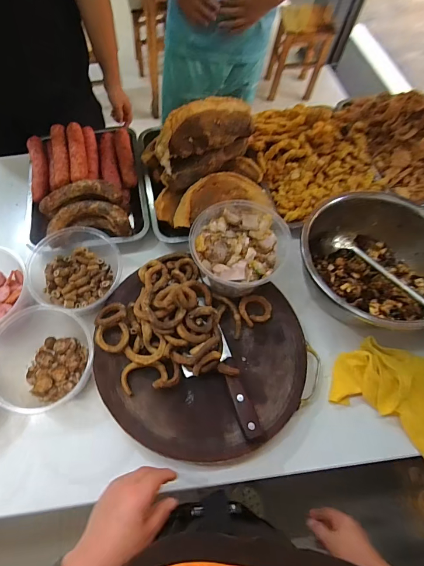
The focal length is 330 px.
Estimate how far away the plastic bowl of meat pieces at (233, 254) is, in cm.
58.8
